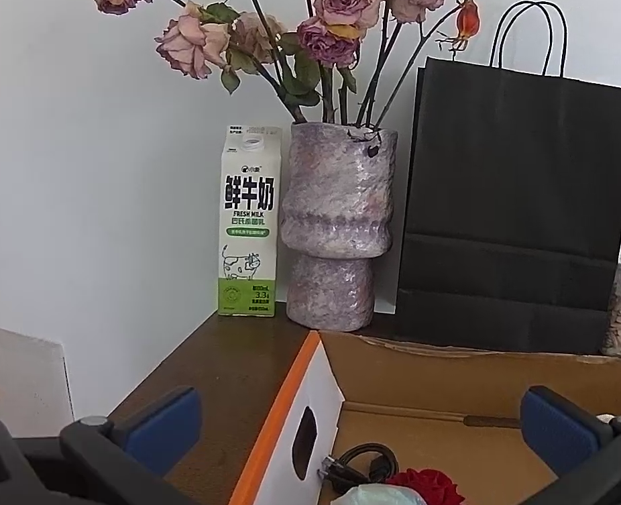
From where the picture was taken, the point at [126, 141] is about 28 in away.
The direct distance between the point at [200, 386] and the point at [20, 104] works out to 25 in.
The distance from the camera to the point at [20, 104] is 29 in.
